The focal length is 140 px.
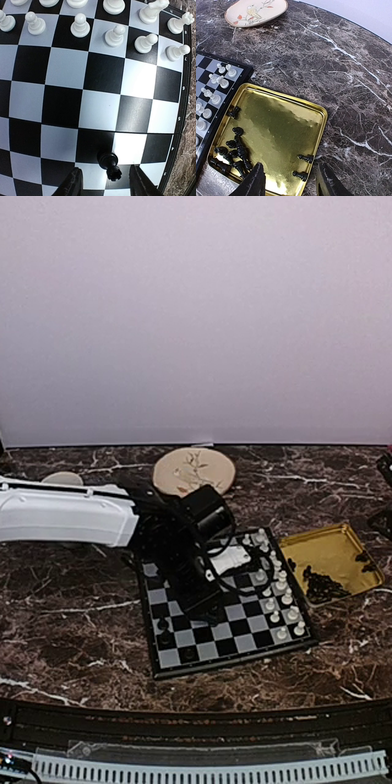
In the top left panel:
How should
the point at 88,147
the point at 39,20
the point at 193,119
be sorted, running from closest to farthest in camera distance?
the point at 39,20
the point at 88,147
the point at 193,119

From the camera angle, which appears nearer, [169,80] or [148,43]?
[148,43]

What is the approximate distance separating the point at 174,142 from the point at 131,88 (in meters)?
0.077

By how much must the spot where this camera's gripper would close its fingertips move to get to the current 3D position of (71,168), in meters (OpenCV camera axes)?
(-0.031, 0.010, 0.023)

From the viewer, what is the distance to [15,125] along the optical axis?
10.7 centimetres

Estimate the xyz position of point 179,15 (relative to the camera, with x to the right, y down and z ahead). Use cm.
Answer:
(9.1, -9.4, 12.0)

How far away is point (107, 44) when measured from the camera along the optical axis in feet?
0.368

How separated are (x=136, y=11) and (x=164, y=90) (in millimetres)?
80

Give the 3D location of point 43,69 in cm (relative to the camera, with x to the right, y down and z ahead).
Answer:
(-4.5, -2.3, 10.7)

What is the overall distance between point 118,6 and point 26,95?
110mm

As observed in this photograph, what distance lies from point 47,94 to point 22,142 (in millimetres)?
50

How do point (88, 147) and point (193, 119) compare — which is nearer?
point (88, 147)

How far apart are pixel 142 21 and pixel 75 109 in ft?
0.332

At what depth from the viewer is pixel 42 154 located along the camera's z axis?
11.1 centimetres

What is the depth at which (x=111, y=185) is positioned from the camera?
0.121 meters

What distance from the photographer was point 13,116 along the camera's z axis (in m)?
0.106

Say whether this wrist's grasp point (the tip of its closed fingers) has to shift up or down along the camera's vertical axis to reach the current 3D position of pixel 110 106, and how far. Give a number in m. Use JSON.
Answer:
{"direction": "up", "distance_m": 0.048}

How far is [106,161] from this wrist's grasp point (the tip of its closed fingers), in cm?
1.5

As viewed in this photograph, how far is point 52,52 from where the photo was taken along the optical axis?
10.7cm

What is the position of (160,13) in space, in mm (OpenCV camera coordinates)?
(64, -87, 117)

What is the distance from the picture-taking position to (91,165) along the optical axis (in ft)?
0.384

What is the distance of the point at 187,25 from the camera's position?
0.122 meters

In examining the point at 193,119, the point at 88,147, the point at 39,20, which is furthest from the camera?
the point at 193,119

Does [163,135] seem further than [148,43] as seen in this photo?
Yes

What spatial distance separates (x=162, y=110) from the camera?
0.122 m

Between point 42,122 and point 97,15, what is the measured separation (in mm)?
103

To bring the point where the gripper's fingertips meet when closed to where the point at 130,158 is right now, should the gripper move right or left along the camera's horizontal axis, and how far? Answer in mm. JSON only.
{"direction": "right", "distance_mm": 24}
